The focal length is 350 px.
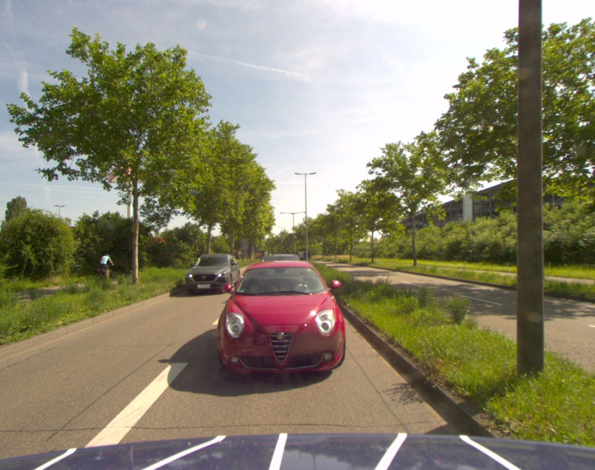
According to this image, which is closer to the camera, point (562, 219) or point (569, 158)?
point (569, 158)

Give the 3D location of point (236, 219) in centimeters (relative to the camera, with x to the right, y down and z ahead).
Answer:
(-730, -171, 4128)

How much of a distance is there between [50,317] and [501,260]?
127 ft

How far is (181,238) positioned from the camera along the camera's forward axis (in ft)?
169

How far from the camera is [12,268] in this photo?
17.7 metres

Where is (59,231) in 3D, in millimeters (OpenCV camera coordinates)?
(-12763, -166, 18308)

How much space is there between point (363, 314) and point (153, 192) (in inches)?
467

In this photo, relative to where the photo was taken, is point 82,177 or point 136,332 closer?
point 136,332

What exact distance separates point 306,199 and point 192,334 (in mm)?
31506

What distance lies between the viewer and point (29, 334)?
6.31m

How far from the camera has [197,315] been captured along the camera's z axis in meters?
9.85

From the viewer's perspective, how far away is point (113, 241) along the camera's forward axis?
26685 mm

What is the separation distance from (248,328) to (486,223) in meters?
50.3

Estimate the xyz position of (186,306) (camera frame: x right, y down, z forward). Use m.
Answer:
(-3.82, 2.44, 11.72)

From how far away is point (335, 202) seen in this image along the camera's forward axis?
208 ft

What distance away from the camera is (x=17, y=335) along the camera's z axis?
21.1 feet

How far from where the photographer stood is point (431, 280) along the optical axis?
21.1 metres

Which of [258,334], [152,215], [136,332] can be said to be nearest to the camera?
[258,334]

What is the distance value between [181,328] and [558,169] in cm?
1567

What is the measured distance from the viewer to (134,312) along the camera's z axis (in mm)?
10297

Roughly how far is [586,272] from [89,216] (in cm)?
3529

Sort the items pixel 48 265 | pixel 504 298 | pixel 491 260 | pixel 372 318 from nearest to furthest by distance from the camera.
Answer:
1. pixel 372 318
2. pixel 504 298
3. pixel 48 265
4. pixel 491 260

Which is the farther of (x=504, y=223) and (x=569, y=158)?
(x=504, y=223)
